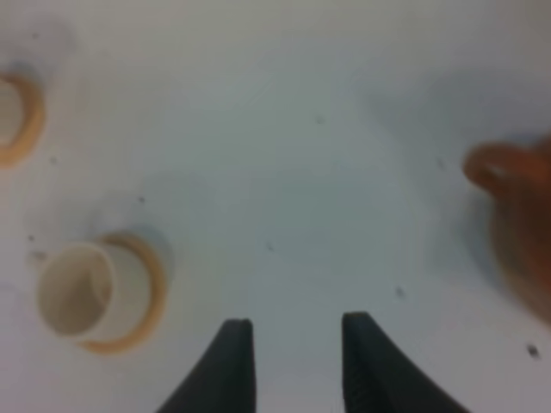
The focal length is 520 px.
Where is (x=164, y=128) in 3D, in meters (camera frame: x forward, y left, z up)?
(0.349, 0.073, 0.055)

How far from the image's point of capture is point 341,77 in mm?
322

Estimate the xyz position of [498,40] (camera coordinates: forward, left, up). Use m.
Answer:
(0.299, -0.128, 0.096)

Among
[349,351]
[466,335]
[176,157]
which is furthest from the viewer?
[176,157]

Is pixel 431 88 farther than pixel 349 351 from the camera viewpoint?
Yes

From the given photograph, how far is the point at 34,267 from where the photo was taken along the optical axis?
0.352 meters

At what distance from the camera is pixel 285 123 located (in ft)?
1.069

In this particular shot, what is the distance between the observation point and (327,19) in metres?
0.333

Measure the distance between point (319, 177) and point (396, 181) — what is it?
0.147ft

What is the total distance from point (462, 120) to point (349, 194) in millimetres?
75

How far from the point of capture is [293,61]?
334mm

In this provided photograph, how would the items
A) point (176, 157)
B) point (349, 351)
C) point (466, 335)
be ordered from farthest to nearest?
1. point (176, 157)
2. point (466, 335)
3. point (349, 351)

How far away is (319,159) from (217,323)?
11.5cm

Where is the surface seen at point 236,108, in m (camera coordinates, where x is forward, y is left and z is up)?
(0.338, 0.024, 0.066)

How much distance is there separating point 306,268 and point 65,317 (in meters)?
0.139

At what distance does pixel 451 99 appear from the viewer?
0.299m

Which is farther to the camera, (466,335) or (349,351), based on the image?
(466,335)

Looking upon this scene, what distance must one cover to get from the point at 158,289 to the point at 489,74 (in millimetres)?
230

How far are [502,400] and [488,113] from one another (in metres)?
0.152

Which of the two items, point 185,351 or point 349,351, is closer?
point 349,351

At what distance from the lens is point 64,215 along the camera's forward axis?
355 millimetres

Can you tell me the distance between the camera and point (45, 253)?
0.352 m

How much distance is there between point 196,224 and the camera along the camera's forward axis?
32.6cm
